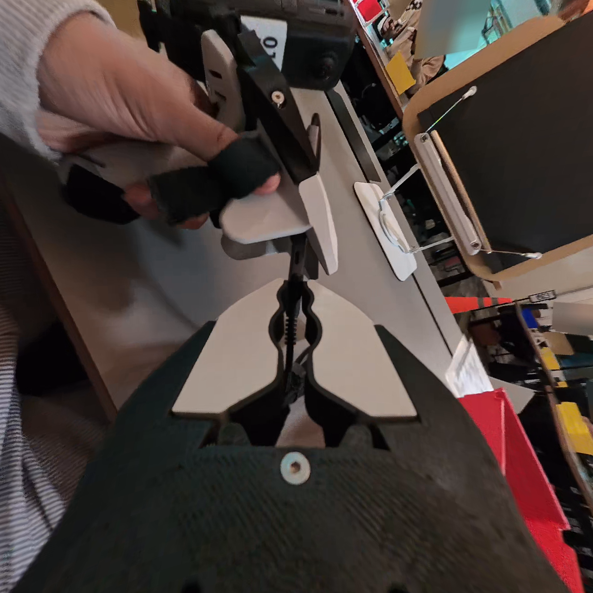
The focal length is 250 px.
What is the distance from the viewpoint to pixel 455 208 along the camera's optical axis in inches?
15.48

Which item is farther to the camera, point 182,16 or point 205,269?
point 205,269

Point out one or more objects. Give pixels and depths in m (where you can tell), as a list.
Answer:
- plug [293, 300]: 0.135 m
- slim dark bar [297, 255]: 0.142 m
- thin cord [291, 349]

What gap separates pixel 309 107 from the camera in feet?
1.58

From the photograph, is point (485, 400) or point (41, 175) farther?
point (485, 400)

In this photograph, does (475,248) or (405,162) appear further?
(405,162)

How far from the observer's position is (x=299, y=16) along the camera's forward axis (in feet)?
0.49

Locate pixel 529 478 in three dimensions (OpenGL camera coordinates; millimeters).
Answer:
(339, -265, -362)

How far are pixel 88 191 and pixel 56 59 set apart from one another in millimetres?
57

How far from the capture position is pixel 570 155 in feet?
1.20

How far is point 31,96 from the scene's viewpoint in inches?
4.01

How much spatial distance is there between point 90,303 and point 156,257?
0.173 feet

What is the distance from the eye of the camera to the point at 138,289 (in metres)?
0.17

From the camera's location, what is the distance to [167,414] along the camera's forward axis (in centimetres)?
6.4

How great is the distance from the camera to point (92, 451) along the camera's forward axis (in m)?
0.20

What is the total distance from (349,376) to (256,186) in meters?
0.10

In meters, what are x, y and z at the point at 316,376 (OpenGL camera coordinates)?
(0.006, -0.024, -0.075)

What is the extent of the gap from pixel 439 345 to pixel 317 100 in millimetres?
586
